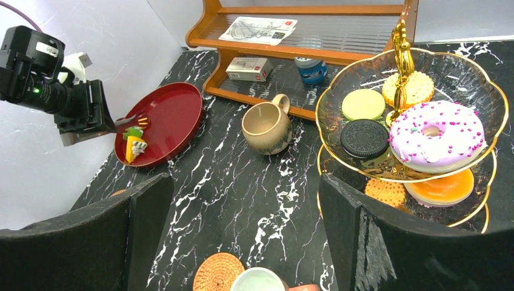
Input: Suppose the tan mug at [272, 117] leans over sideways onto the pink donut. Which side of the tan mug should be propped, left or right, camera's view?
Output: Right
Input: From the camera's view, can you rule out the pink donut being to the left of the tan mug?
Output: Yes
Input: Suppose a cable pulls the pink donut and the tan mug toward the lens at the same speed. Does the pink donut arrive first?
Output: Yes
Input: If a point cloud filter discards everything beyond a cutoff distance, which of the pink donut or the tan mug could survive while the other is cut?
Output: The pink donut
